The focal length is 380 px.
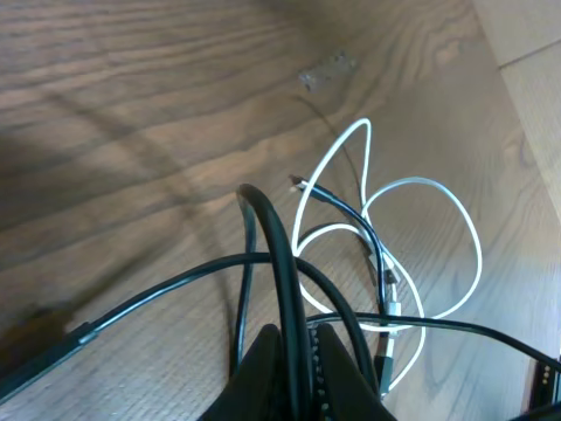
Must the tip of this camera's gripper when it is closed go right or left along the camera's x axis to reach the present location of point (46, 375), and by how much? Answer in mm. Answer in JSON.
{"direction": "left", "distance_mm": 88}

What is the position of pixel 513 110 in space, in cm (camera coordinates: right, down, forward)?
(41.7, -17.9, 65.5)

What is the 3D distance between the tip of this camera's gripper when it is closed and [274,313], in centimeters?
11.9

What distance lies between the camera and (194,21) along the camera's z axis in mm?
221

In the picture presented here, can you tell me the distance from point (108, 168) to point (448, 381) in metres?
0.310

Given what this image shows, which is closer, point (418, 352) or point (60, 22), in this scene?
point (60, 22)

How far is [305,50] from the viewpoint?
0.937 feet

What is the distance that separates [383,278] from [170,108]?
7.32 inches

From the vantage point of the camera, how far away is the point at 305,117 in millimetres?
268

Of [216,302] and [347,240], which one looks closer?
[216,302]

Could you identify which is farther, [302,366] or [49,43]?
[49,43]

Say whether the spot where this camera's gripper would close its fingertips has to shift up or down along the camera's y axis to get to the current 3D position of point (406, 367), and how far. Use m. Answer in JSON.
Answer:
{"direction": "down", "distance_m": 0.084}

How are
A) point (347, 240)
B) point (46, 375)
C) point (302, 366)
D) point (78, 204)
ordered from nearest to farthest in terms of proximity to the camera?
point (302, 366) < point (46, 375) < point (78, 204) < point (347, 240)

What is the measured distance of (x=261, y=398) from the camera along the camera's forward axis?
6.2cm

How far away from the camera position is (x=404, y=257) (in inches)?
12.29

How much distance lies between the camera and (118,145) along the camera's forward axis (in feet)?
0.576

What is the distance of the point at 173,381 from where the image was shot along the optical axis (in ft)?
0.551

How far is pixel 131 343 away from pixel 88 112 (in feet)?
0.332

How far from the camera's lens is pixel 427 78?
42.7 cm

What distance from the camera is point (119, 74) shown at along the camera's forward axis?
0.604ft

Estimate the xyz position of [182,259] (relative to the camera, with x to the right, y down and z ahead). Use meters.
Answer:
(-0.046, 0.023, 0.184)

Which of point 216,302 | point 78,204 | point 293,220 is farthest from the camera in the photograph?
point 293,220

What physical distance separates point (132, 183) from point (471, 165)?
0.418 meters

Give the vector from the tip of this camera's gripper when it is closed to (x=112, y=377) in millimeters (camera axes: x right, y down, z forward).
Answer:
(-70, 32, 58)

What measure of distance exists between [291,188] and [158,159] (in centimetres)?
8.7

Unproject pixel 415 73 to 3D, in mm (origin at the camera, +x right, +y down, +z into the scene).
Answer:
(148, -151, 409)

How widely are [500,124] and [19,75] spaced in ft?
2.061
